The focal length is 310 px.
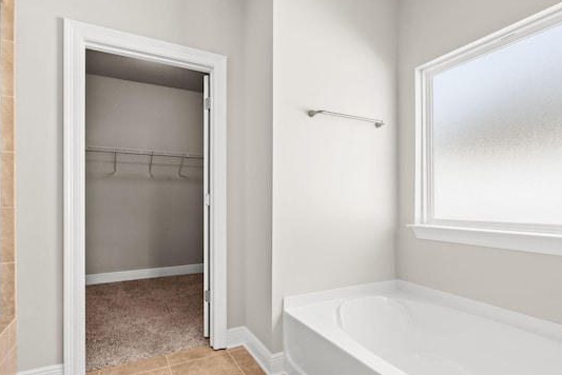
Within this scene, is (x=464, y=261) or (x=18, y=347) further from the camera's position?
(x=464, y=261)

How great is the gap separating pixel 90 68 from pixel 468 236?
3902 mm

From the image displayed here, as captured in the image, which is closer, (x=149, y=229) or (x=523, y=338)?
(x=523, y=338)

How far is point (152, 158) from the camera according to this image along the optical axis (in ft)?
12.9

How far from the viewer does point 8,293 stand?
153cm

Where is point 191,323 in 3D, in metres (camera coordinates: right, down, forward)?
(-0.71, 1.08, 2.44)

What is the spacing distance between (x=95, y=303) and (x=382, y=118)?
300cm

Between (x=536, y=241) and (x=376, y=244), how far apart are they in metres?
0.90

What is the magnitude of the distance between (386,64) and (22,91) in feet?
7.42

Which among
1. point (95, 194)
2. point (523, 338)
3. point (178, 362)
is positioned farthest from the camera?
point (95, 194)

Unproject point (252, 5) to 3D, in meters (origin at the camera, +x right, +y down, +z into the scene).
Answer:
(-0.20, -1.23, 2.15)

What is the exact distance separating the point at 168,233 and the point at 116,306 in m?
1.28

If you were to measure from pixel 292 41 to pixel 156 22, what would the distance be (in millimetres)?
864

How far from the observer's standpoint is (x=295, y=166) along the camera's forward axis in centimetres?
191

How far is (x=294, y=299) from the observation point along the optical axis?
1887 millimetres

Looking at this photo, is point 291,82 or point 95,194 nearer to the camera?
point 291,82

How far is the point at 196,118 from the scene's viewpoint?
4193 mm

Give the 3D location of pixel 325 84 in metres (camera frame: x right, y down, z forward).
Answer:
(0.28, -0.66, 2.04)

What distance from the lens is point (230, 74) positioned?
2201 millimetres

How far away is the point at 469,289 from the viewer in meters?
1.87

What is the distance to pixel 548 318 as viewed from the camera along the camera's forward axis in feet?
5.04

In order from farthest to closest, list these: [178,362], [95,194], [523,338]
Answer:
1. [95,194]
2. [178,362]
3. [523,338]

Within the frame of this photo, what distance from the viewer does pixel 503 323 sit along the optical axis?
169 centimetres
